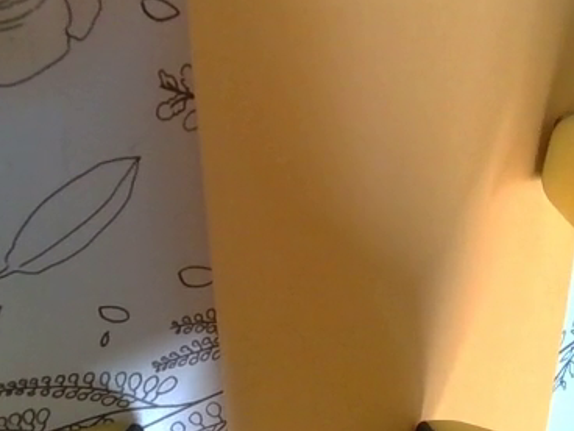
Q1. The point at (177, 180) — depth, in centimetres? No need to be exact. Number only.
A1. 8

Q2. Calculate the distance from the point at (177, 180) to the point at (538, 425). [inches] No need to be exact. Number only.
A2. 5

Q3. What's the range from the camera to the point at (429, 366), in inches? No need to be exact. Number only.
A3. 4

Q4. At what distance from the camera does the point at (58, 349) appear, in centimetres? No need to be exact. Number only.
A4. 8

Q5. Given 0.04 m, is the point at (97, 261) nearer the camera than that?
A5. No

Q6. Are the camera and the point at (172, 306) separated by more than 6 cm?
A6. Yes

